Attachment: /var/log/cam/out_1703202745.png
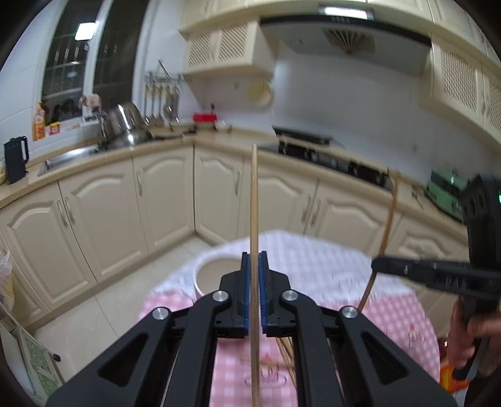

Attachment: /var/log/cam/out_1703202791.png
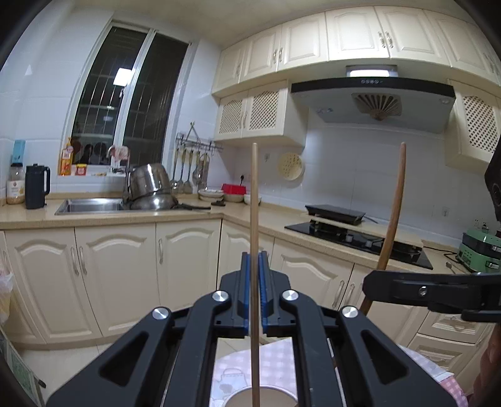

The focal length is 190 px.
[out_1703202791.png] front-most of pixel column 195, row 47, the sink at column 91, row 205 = sink at column 91, row 205
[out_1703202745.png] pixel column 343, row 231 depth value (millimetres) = 800
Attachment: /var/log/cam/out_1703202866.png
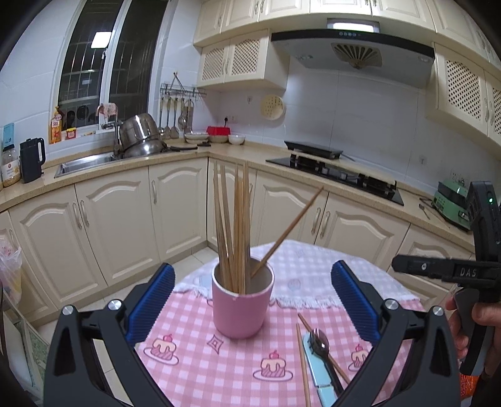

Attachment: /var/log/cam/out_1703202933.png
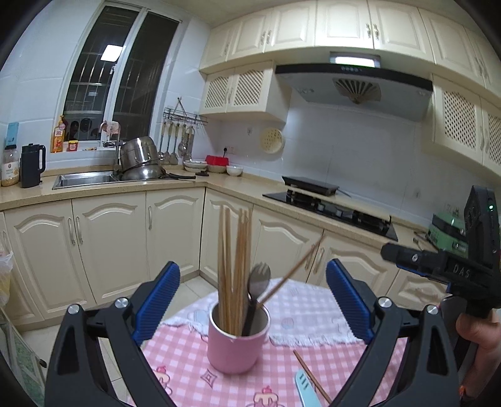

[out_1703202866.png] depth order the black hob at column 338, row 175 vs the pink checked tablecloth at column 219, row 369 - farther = black hob
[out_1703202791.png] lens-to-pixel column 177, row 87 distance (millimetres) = 1337
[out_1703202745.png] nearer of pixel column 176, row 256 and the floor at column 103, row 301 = floor at column 103, row 301
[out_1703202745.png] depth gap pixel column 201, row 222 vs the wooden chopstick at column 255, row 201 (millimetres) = 1262
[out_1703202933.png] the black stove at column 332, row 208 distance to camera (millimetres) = 936
